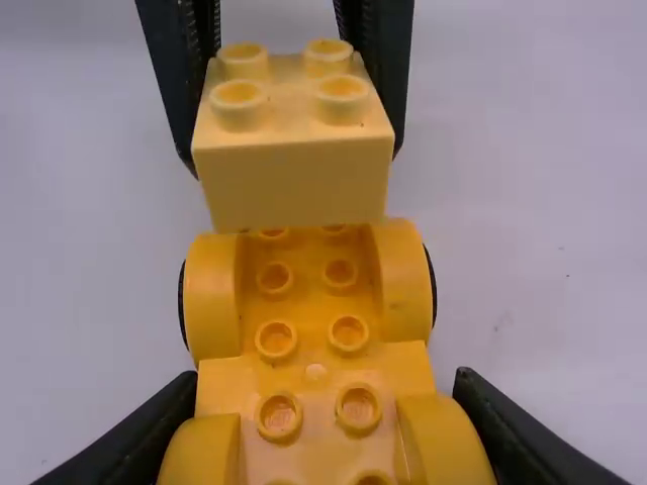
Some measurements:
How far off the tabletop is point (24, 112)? Roughly 0.0 in
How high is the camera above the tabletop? Roughly 4.2 in
